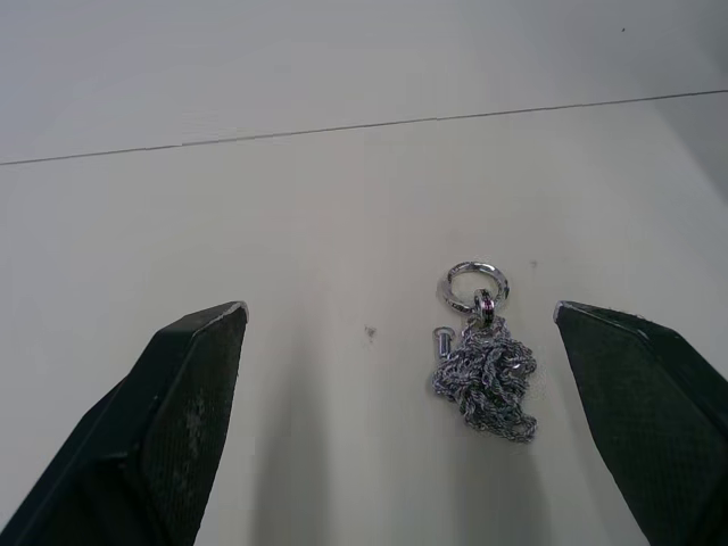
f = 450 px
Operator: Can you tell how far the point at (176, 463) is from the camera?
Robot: The point at (176, 463) lies at roughly 63 millimeters from the camera.
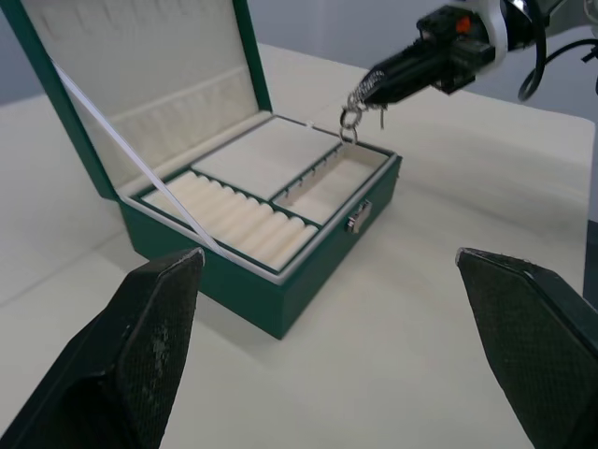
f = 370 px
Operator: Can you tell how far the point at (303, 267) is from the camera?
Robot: The point at (303, 267) lies at roughly 256 millimeters from the camera.
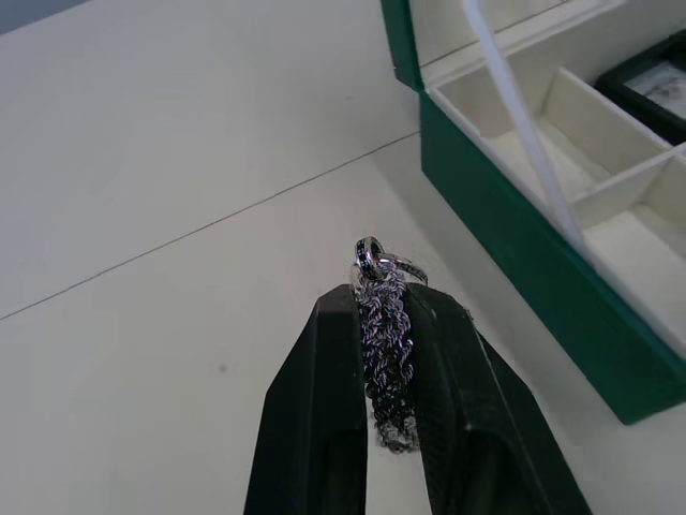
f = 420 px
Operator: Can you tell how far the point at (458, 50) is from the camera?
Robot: The point at (458, 50) lies at roughly 223 millimeters from the camera.
